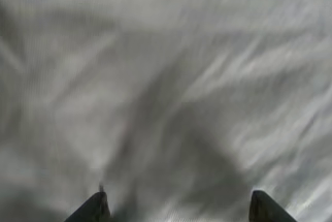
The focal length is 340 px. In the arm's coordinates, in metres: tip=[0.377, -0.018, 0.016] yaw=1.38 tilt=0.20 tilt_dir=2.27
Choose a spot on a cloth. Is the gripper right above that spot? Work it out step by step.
Cloth: pixel (192, 59)
Going straight down, the gripper lands at: (176, 193)
Offset right in the image ≈ 0.006 m
Offset up in the image ≈ 0.040 m
Image right, in the arm's axes = (cos(yaw), sin(yaw)) = (cos(1.38), sin(1.38)) = (0.190, 0.982)
Image up, in the arm's axes = (-sin(yaw), cos(yaw)) = (-0.982, 0.190)
Move = offset right × image right + offset up × image up = 0.006 × (0.190, 0.982) + 0.040 × (-0.982, 0.190) = (-0.038, 0.013) m
New position = tip + move = (0.377, -0.018) + (-0.038, 0.013) = (0.339, -0.005) m
Length of the move = √((-0.038)² + 0.013²) = 0.040 m
Lined up (within 0.02 m)? 0.040 ≥ 0.02, so no
